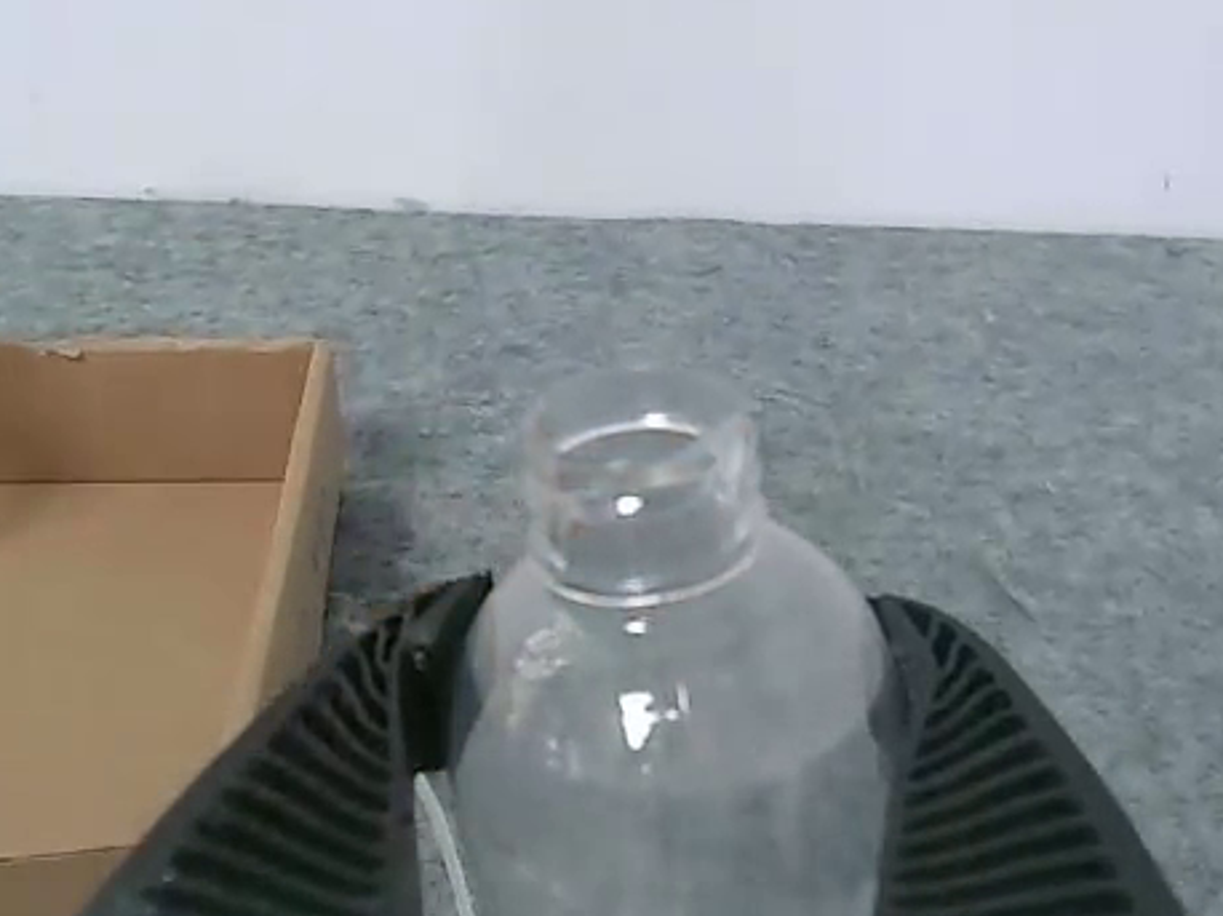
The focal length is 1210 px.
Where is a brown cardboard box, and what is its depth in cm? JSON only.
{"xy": [20, 709], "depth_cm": 28.3}
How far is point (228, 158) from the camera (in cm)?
46.1
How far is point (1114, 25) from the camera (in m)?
0.43
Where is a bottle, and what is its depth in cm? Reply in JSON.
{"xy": [679, 717], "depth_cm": 10.4}
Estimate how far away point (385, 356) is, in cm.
38.4
